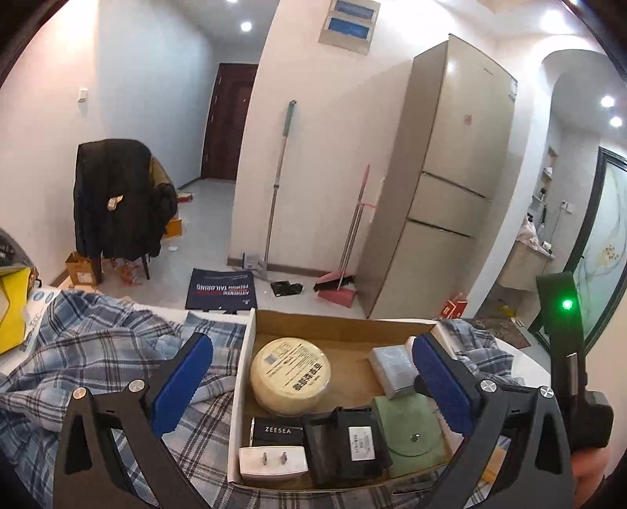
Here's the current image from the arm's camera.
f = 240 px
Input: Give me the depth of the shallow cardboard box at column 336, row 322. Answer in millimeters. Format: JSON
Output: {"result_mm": 270}
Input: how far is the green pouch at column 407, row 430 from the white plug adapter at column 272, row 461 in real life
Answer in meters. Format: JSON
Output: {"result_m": 0.146}
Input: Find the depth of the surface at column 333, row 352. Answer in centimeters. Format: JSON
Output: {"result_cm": 27.0}
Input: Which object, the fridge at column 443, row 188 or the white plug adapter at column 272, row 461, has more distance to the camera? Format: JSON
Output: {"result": "fridge"}
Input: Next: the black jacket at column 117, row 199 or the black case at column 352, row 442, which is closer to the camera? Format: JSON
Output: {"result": "black case"}
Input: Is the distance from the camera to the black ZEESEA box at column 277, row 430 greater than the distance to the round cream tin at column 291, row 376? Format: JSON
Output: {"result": false}
